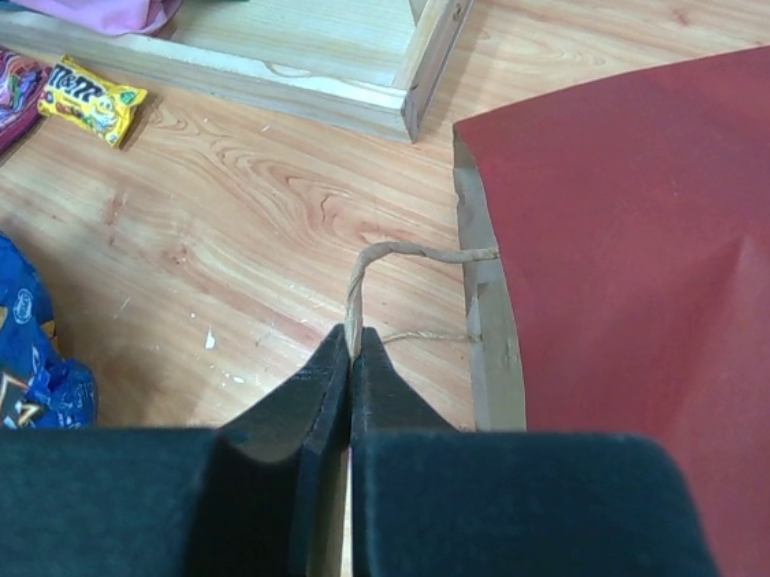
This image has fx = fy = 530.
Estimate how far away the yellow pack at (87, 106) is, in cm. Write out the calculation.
Physical size ≈ 5.0 cm
Opposite edges: (79, 125), (101, 78)
Apparent size = √((101 − 79)² + (125 − 78)²) = 52 px
Distance from the camera = focal length × physical size / apparent size = 530 × 5.0 / 52 = 51.0 cm
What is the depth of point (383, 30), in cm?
46.4
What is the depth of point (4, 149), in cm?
54.0
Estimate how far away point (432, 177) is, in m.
0.42
